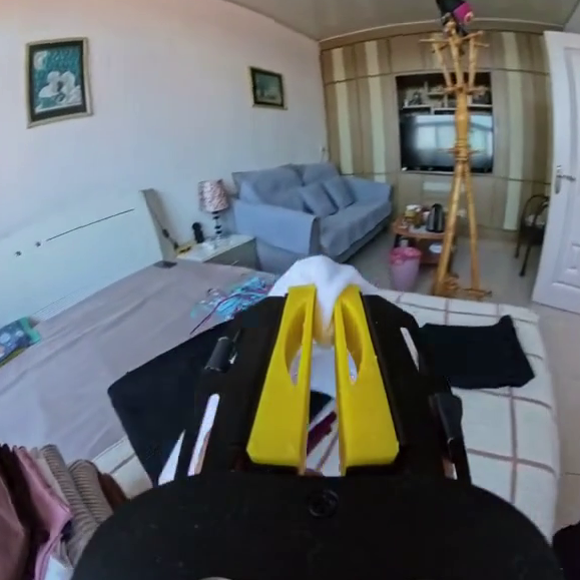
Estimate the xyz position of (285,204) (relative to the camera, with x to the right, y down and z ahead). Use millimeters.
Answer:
(-41, -773, 2490)

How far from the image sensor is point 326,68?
3155 mm

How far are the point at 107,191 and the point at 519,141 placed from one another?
407.2cm

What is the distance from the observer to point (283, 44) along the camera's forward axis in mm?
2591

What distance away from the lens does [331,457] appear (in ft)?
1.636

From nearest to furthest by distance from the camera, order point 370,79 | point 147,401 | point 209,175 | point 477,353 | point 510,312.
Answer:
point 147,401 → point 477,353 → point 510,312 → point 209,175 → point 370,79

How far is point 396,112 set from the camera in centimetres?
297.8

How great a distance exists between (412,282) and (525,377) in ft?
5.170

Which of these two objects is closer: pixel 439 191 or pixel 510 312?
pixel 510 312

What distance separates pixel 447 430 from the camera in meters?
0.061

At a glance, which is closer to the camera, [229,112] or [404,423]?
[404,423]

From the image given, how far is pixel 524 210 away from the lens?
7.366 ft

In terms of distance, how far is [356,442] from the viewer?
0.063m

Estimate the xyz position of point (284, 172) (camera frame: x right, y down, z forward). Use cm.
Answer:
(-5.9, -116.6, 266.6)

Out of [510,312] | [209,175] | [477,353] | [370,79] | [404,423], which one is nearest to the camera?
[404,423]

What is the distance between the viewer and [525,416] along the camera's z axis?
455 millimetres

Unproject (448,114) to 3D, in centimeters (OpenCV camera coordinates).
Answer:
(195.8, -222.0, 277.8)

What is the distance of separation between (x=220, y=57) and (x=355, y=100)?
1.923m

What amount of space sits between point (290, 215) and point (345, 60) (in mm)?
2827

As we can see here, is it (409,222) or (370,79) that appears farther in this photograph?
(370,79)

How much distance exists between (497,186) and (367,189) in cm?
164.8

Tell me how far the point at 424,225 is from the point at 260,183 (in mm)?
1500

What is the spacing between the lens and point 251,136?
253.6 cm
